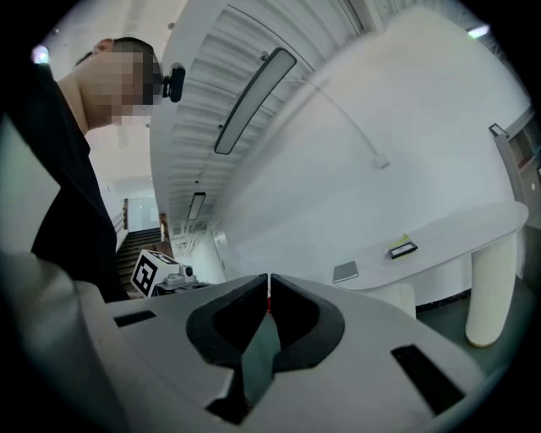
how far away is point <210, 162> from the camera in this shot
1914 millimetres
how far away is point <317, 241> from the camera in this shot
1276 millimetres
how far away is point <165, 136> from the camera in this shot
960 millimetres
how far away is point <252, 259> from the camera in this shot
2292 millimetres
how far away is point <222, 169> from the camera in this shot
2198 millimetres
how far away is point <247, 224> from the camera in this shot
2226 millimetres
